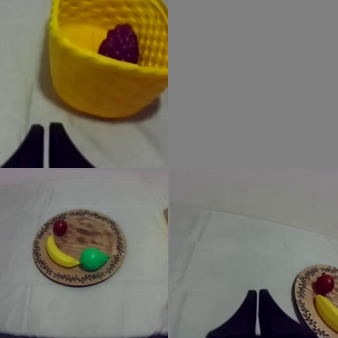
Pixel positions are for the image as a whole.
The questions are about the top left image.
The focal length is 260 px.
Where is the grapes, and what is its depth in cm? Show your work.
Pixel: (120, 43)
Opposite edges: (106, 37), (138, 46)
Size in pixels = √((138 - 106)² + (46 - 37)²) = 33 px
Real size ≈ 5.1 cm
Distance from the camera = focal length × real size / size in pixels = 260 × 5.1 / 33 = 40.2 cm
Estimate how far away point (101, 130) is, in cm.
32.0
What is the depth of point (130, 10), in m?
0.431
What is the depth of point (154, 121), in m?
0.348
